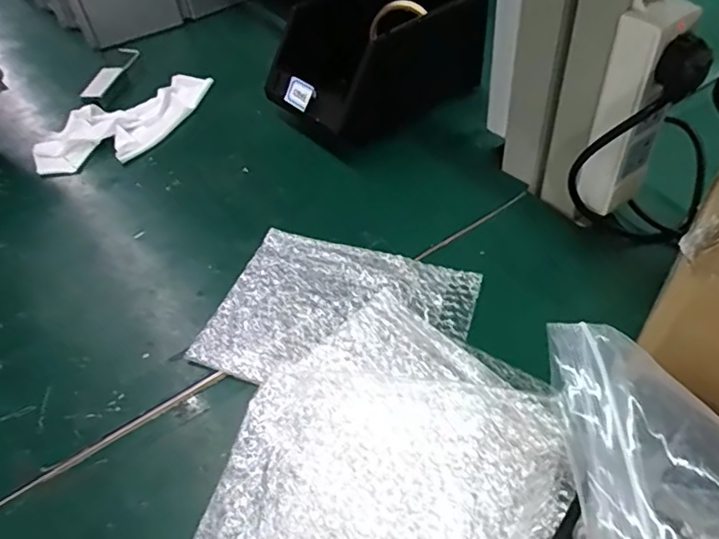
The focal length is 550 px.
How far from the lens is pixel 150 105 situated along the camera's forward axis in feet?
2.40

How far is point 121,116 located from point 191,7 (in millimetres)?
356

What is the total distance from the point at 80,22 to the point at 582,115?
83.0 centimetres

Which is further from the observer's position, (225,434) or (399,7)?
(399,7)

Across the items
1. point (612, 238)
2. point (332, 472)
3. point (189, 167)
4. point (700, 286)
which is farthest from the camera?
point (189, 167)

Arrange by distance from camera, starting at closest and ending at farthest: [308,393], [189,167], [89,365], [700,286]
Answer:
1. [700,286]
2. [308,393]
3. [89,365]
4. [189,167]

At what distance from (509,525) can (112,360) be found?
34.0 cm

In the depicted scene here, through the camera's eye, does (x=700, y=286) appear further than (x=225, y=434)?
No

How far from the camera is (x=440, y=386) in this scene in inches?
15.15

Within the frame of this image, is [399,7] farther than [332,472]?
Yes

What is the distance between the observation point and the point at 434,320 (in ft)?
1.53

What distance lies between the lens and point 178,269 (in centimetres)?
53.5

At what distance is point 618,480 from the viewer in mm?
231

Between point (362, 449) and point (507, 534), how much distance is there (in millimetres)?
106

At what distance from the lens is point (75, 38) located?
3.043 feet

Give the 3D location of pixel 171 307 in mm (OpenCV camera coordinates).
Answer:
(-173, 35, 501)

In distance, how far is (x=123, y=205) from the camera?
2.016 feet

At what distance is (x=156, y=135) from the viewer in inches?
27.12

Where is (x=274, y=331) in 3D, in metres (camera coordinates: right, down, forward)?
(-0.073, 0.053, 0.468)

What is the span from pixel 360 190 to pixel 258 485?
1.178 feet

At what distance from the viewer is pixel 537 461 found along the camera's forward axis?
325mm

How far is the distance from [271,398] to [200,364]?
8.1cm

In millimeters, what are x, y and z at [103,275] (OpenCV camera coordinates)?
(-251, 6, 536)
